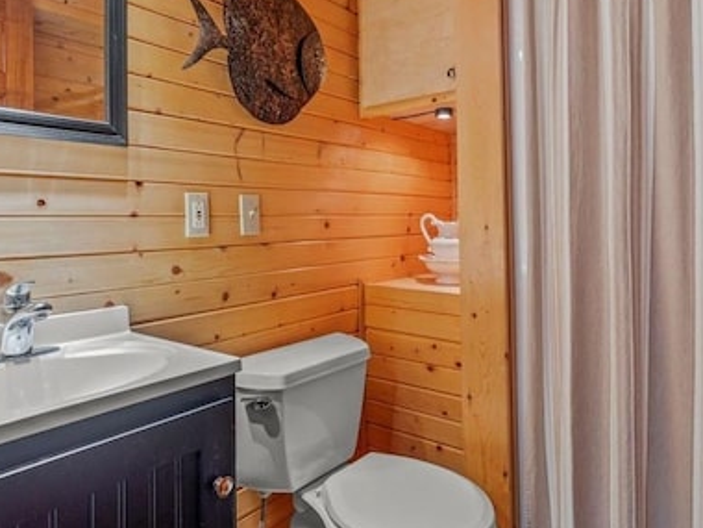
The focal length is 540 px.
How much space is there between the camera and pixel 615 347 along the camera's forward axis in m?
1.31

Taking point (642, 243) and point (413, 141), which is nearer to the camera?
point (642, 243)

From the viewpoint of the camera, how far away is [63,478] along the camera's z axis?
81 cm

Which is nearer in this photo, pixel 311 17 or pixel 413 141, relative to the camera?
pixel 311 17

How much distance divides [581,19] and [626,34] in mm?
127

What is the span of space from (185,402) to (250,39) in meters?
1.11

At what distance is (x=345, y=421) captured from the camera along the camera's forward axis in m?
1.65

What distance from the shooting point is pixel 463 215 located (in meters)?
1.57

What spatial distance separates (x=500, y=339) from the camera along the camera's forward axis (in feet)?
4.97

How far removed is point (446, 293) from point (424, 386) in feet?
1.07

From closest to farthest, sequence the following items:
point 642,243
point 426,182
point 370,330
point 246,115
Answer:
1. point 642,243
2. point 246,115
3. point 370,330
4. point 426,182

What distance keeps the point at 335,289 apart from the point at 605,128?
3.36 ft

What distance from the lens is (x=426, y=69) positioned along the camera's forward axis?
70.4 inches

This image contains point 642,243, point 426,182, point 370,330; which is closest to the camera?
point 642,243

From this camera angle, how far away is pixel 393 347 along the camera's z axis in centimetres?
192

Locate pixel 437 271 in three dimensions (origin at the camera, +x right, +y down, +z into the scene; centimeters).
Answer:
(32, 2, 199)

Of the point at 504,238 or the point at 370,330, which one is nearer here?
the point at 504,238

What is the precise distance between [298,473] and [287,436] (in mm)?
116

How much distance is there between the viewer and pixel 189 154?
1.46 m

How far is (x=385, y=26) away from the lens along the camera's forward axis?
1.89 metres

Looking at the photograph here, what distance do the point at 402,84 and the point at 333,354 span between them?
966 millimetres

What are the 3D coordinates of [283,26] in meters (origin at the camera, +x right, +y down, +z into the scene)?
(-0.22, -0.78, 1.69)

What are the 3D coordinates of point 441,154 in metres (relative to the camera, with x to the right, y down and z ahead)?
(0.42, -0.51, 2.46)
